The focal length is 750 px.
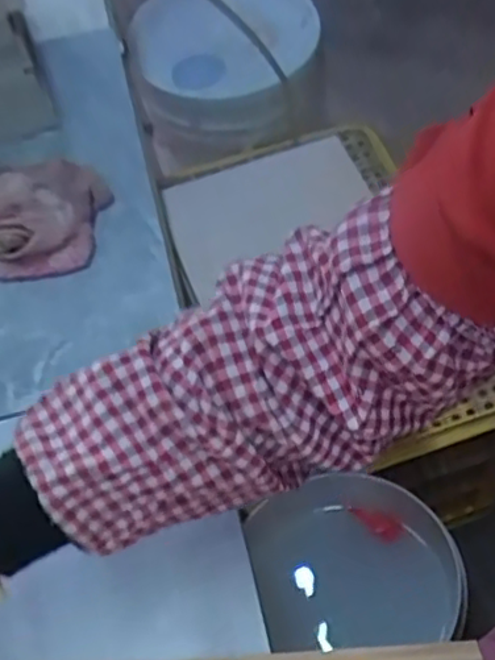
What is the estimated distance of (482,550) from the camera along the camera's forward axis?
107.7cm

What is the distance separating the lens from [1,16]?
651 mm

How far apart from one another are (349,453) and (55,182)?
35.0 cm

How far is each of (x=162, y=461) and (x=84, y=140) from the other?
0.393 metres

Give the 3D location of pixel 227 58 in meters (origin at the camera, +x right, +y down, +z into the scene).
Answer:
(-0.020, -0.395, 1.243)

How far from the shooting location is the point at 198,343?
0.357 metres

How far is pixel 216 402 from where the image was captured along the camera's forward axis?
36.1 cm

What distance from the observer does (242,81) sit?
1222mm

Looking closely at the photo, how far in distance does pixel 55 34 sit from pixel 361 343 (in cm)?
57.6

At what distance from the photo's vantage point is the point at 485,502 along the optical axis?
1.110m

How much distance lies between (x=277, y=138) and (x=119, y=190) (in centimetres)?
71.9

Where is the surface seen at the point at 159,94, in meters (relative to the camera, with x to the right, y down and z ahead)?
(-0.125, -0.352, 1.286)

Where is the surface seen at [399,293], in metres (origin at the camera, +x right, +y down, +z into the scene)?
(0.062, -0.014, 0.306)

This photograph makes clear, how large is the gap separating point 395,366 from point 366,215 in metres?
0.063

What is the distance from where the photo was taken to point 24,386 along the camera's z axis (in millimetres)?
550

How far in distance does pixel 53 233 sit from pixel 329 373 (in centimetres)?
33.1

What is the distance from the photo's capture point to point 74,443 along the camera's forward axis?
0.358 m

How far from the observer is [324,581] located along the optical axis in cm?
80.7
